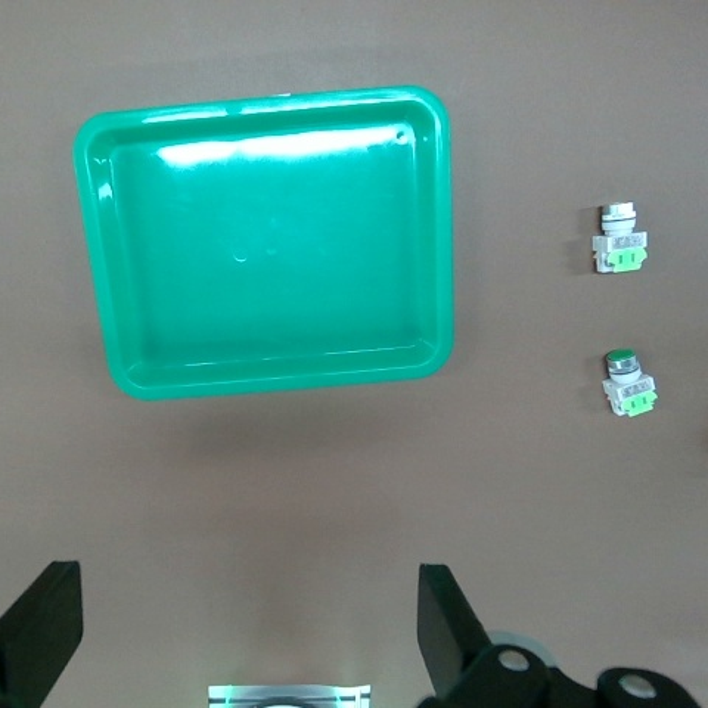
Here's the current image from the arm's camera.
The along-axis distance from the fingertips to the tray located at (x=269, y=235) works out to 15.7 inches.
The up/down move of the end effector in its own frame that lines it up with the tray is 5.8 inches up.
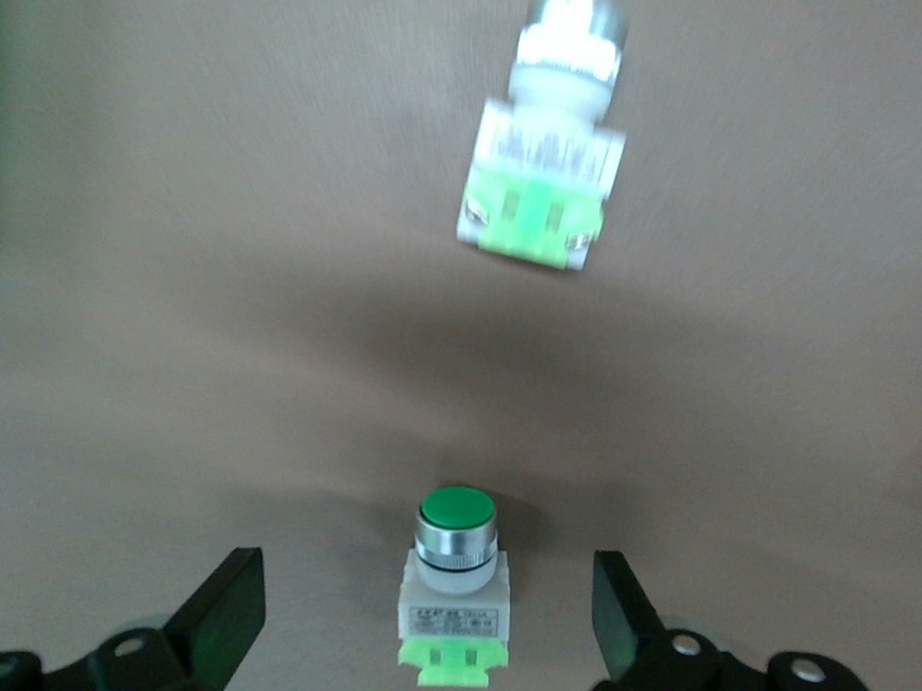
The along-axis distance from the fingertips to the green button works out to 1.1 inches.
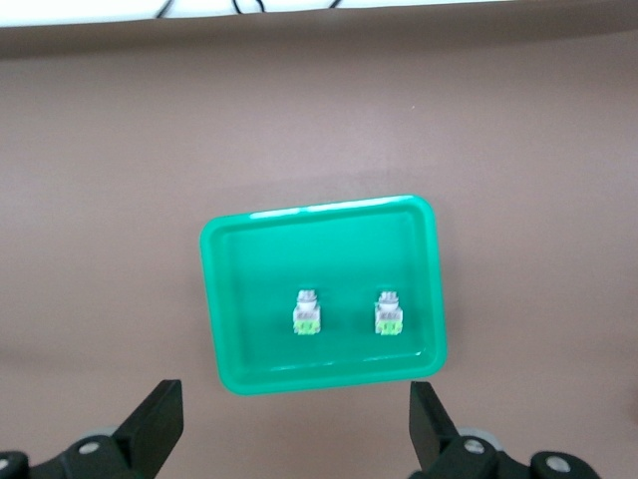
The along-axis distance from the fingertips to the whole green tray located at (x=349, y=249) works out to 16.2 inches.
